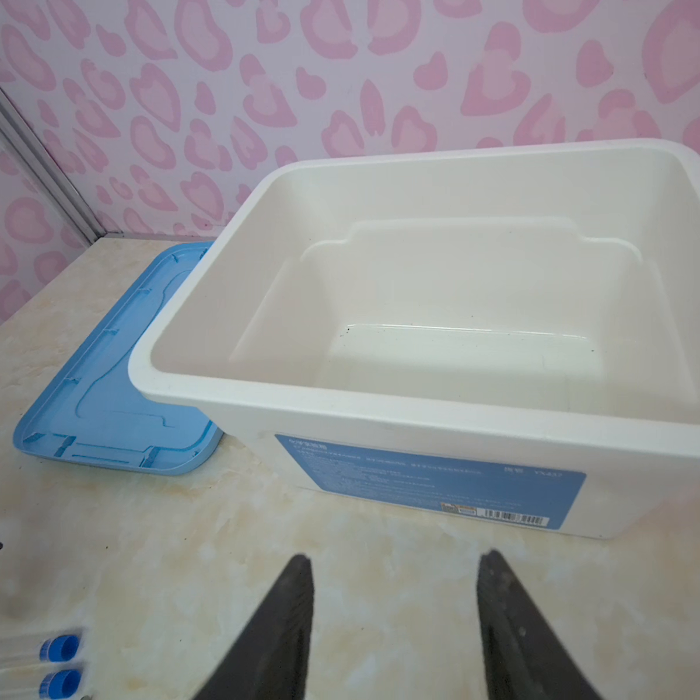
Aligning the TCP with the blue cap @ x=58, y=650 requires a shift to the left.
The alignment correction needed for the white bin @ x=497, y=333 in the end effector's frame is 0.116 m to the right and 0.082 m down.
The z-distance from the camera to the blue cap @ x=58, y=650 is 0.285 m.
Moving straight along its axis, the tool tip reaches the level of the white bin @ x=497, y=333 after 0.311 m.
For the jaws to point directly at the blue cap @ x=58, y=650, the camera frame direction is down.
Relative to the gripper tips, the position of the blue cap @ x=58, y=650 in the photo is lower.
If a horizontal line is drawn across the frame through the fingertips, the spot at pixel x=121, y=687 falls below it.
